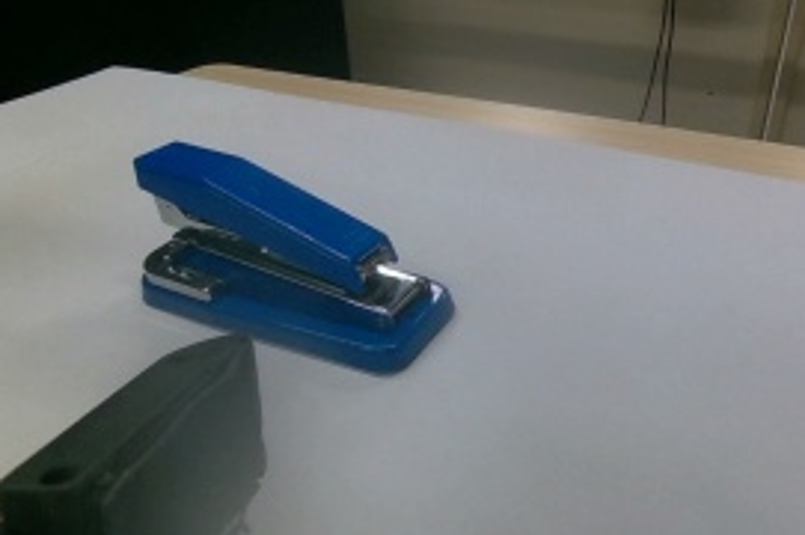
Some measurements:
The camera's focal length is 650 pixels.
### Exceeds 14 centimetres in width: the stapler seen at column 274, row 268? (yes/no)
No

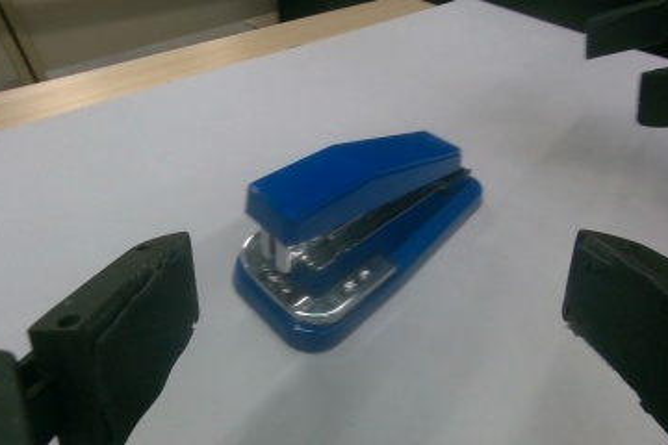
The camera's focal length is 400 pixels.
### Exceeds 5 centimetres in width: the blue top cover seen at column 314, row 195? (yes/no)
No

